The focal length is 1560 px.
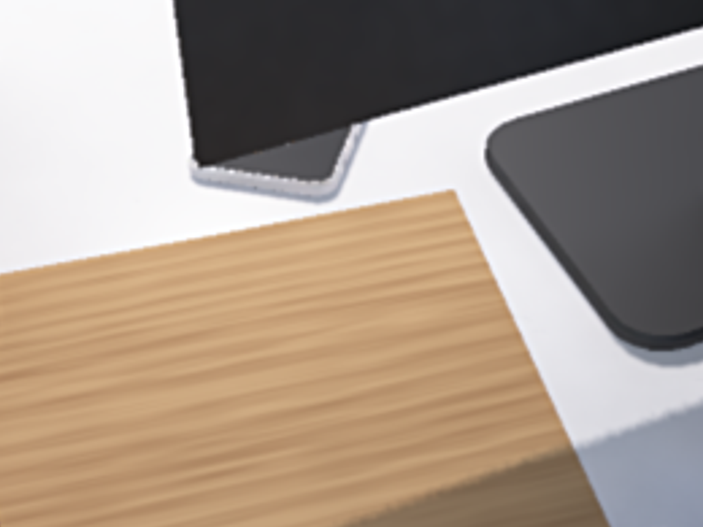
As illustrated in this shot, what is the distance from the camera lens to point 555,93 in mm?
815

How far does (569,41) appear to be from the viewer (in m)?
0.646

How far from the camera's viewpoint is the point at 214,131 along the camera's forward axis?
1.979 feet

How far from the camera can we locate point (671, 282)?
69.5 centimetres

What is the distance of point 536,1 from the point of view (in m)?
0.625
